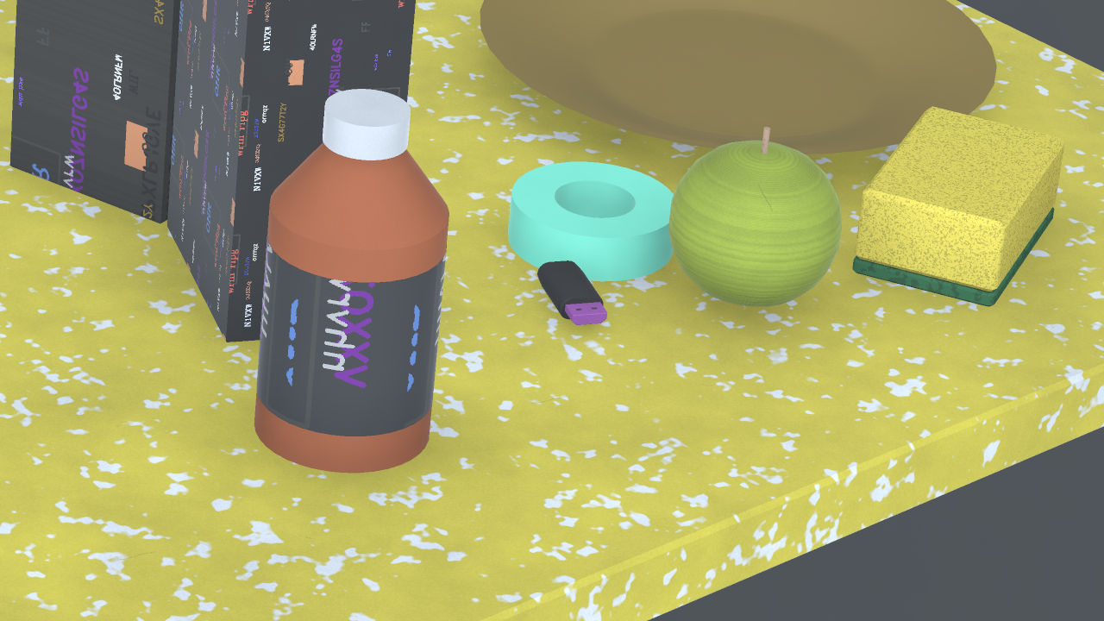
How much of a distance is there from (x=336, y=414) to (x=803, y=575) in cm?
100.2

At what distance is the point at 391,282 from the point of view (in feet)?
5.342

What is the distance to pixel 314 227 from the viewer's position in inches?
63.90

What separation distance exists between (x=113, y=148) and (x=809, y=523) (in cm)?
32.3

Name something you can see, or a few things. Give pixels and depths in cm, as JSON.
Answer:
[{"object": "plate", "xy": [748, 65], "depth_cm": 198.6}]

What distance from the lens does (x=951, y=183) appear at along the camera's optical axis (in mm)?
1829

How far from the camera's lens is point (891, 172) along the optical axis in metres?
1.833

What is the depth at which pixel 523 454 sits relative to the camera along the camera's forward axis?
1.685 m

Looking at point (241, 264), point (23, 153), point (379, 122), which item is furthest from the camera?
point (23, 153)

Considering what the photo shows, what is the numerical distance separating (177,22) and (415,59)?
0.690 feet

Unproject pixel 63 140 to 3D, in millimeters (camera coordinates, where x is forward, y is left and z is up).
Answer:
(1828, 191, 67)

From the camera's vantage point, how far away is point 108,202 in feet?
5.994

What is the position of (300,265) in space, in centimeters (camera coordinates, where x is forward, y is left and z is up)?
(162.9, 8.8, 1.6)

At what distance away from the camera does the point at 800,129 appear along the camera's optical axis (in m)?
1.936

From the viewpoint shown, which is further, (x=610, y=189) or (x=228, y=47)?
(x=610, y=189)

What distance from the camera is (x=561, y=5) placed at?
2.006 m

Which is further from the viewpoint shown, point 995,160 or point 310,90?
point 995,160

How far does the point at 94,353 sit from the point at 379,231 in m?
0.154
